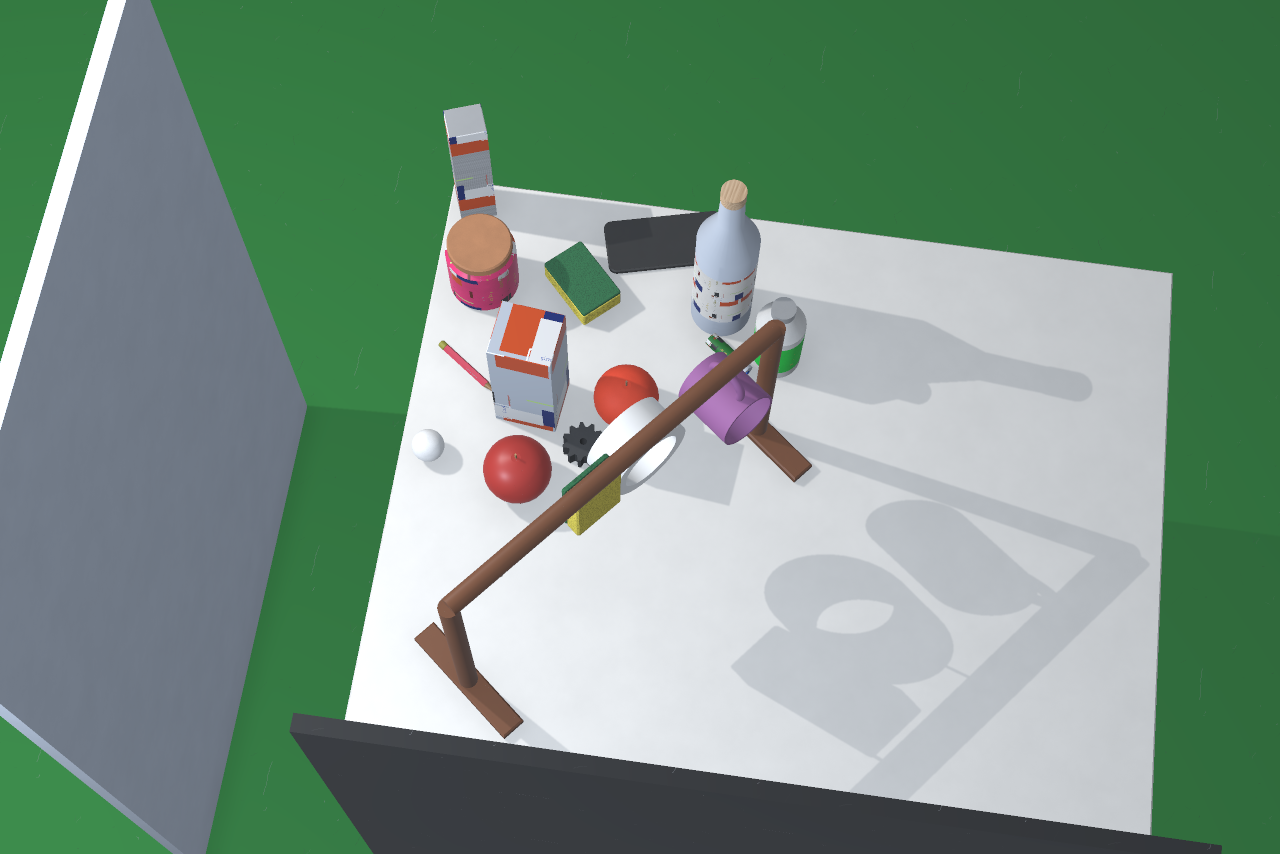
Tell me the distance between the bottle near x=725, y=265 and the phone near x=653, y=242.
Options: 0.46 metres | 0.24 metres | 0.12 metres | 0.06 metres
Answer: 0.24 metres
what depth is the jar near x=482, y=261 at
Options: 2.31 metres | 7.49 metres | 4.16 metres | 1.28 metres
Answer: 2.31 metres
please estimate depth for the bottle near x=725, y=265
Options: 3.86 metres | 1.27 metres | 2.21 metres | 6.74 metres
Answer: 2.21 metres
